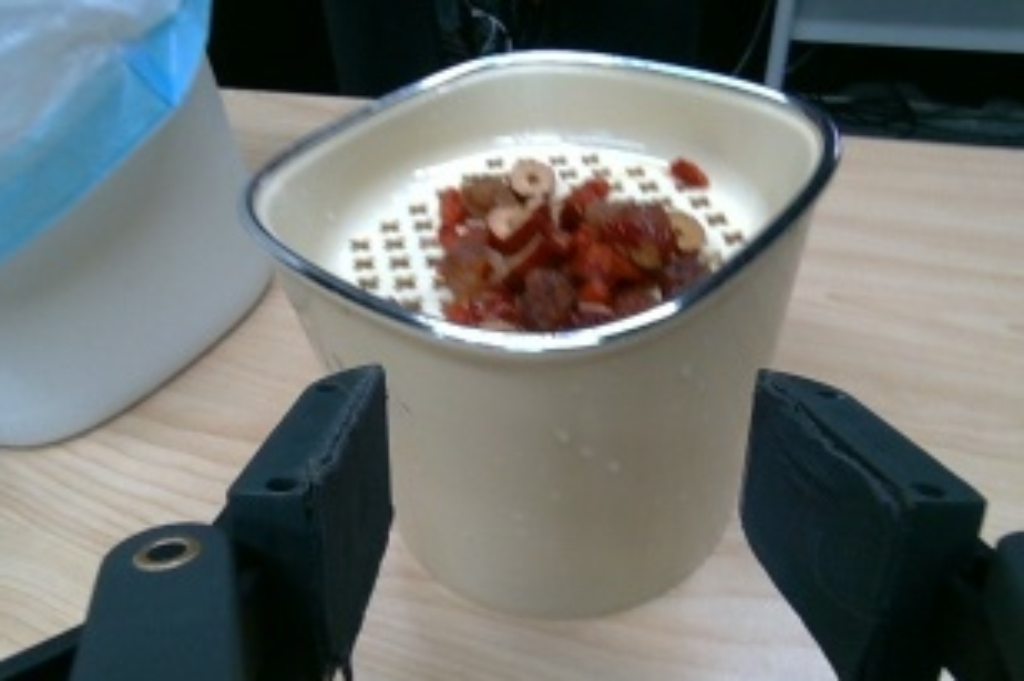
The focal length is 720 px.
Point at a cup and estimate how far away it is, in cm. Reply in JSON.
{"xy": [553, 400], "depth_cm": 15.6}
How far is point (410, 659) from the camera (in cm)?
23.4
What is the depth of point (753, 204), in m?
0.220
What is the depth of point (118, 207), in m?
0.290
